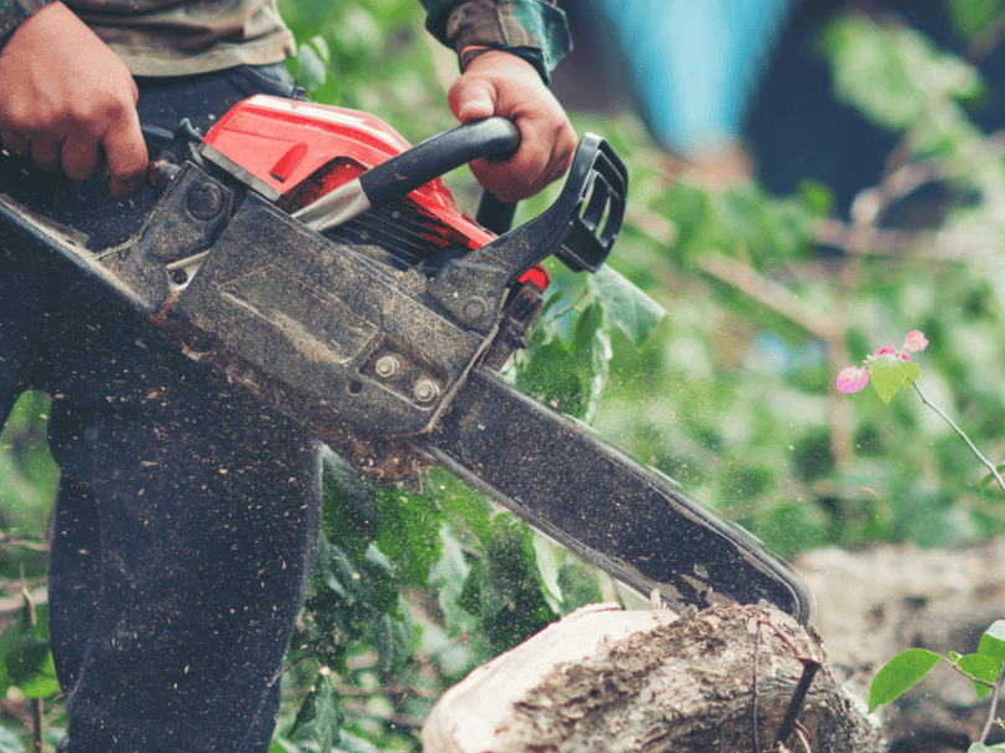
> Work out how long the red chainsaw housing is. Measure in millimetres. Just the number.
292
> Give the depth of the jacket cuff @ [509, 28] relative to the camera. Measure in millimetres. Just the number.
1214
> Please tell me the depth of the cut tree log @ [640, 733] as seen from the camera. Measure in millimetres. Just the number.
897
